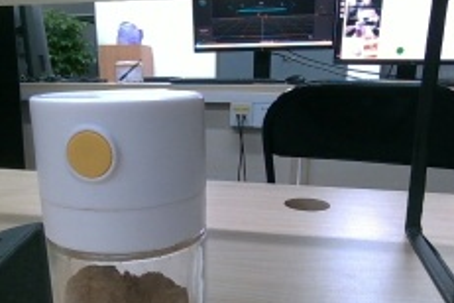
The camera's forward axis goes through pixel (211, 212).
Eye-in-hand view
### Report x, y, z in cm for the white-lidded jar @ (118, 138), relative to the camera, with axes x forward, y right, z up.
(12.6, -2.7, 2.1)

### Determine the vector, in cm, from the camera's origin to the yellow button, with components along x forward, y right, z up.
(12.6, -3.6, 1.8)

